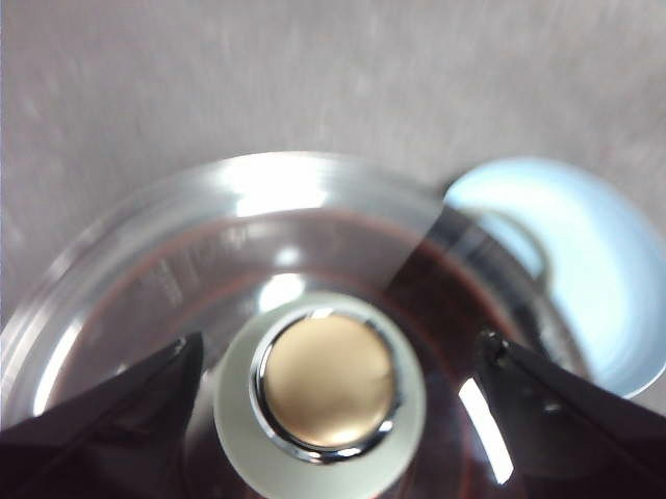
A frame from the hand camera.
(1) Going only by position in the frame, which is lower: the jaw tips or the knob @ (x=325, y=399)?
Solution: The knob @ (x=325, y=399)
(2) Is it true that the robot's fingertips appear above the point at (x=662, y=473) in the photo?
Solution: Yes
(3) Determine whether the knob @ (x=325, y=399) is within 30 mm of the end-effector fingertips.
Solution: Yes
